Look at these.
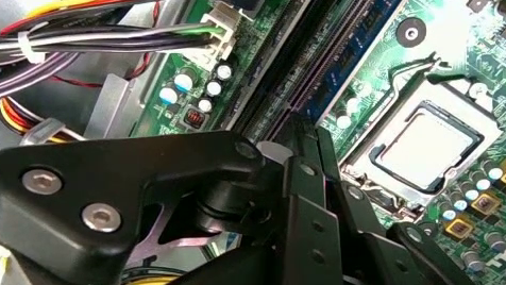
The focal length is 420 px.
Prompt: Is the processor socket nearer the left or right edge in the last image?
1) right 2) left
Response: 1

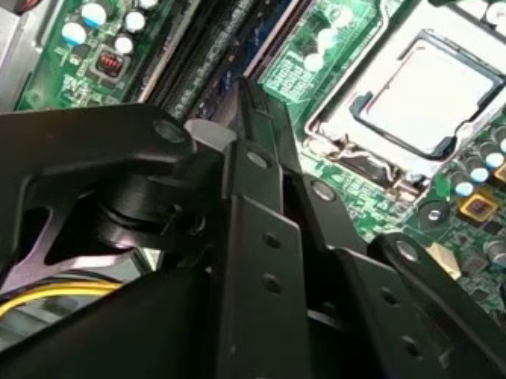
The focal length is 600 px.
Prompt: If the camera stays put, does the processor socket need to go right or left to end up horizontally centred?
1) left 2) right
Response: 1

